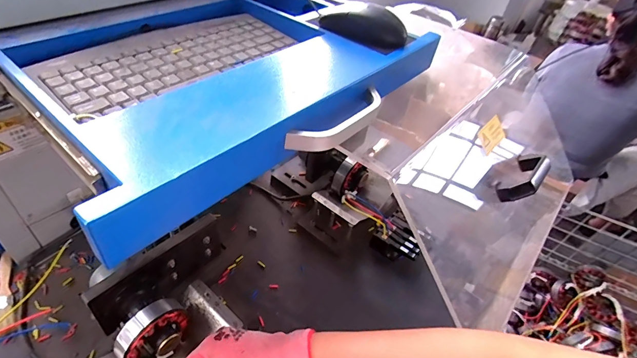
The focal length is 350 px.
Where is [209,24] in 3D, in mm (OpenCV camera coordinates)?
(-149, -208, 468)

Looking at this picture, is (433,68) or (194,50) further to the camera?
(433,68)

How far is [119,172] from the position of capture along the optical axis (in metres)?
0.233

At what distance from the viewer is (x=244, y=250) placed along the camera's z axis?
62.5 cm

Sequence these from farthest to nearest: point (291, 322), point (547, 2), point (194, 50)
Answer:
point (547, 2), point (291, 322), point (194, 50)

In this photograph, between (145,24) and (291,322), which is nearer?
(145,24)

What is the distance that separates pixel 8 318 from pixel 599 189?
1.645m

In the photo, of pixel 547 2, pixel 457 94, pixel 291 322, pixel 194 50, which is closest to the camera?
pixel 194 50

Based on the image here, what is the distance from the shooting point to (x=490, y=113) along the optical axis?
58.91 inches

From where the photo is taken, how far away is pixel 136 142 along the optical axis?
25.8cm

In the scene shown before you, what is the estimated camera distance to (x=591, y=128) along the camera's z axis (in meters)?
1.156

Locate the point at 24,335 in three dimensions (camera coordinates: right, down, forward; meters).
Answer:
(-0.405, 0.217, 0.458)

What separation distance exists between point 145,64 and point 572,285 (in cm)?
135.8

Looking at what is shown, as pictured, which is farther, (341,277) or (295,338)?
(341,277)

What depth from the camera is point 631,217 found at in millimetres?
1587

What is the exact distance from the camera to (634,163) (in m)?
1.306

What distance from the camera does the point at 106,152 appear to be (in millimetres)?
243

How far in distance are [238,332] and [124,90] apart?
0.272 m

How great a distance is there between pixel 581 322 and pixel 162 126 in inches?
54.98

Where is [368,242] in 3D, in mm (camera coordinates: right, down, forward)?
(91, 118, 666)

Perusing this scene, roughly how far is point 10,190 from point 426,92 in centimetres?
157.3

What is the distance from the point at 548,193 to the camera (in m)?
1.114

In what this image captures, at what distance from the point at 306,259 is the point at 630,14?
3.978 ft
